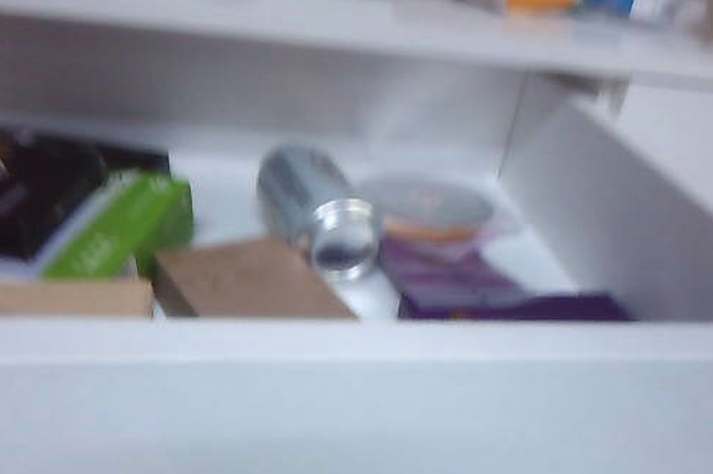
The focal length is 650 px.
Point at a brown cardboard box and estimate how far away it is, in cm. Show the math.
Location: (261, 278)
Edge pixels: (155, 278), (320, 278)
Size in pixels = 320 - 155 = 165 px
Actual size ≈ 9.7 cm
Depth = focal length * actual size / size in pixels = 650 * 9.7 / 165 = 38.2 cm
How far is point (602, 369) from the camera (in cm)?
19.6
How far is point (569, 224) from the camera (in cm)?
53.2
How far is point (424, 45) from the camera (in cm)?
45.6
